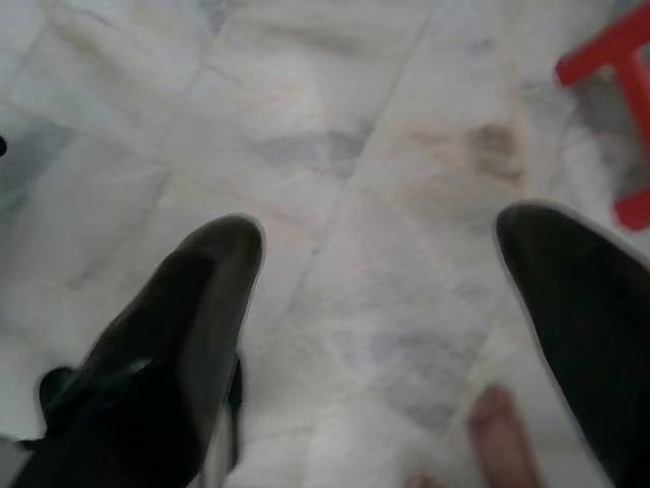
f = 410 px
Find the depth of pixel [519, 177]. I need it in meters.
That's 0.693 meters.

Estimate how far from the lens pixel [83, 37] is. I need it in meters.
I'd say 0.653 meters.

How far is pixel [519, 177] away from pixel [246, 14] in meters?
Straight line: 0.536 meters.

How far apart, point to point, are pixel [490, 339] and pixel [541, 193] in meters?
roughly 0.268 meters

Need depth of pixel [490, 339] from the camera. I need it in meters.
Depth: 0.638 meters.

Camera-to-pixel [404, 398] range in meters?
It's roughly 0.614 meters from the lens.

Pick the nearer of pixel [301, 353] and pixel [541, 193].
It looks like pixel [301, 353] is nearer.

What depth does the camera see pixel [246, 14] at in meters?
That's 0.676 meters.

